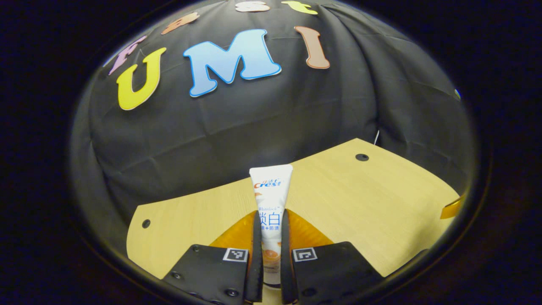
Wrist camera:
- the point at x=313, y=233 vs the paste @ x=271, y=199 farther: The paste @ x=271, y=199
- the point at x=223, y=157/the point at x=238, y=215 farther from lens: The point at x=223, y=157
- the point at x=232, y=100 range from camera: 46.3 cm
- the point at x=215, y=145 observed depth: 50.7 cm
